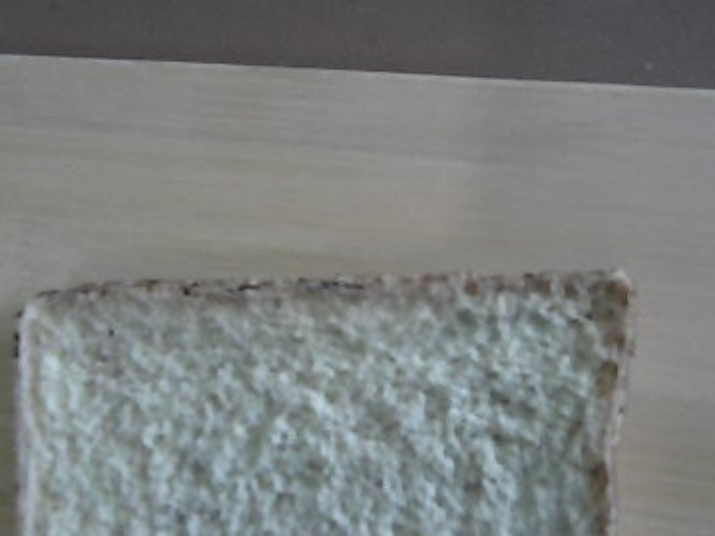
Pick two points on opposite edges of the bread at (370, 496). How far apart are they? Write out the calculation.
Physical size ≈ 10.7 cm
Edge pixels: (20, 496), (614, 496)
Size in pixels = 614 - 20 = 594 px
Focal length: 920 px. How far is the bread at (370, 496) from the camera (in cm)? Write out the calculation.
Depth = focal length × physical size / size in pixels = 920 × 10.7 / 594 = 16.6 cm
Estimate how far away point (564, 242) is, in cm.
16.2
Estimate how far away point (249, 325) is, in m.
0.169
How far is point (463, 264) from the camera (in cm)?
16.6
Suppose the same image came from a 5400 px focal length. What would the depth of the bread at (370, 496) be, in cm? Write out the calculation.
Depth = focal length × physical size / size in pixels = 5400 × 10.7 / 594 = 97.3 cm
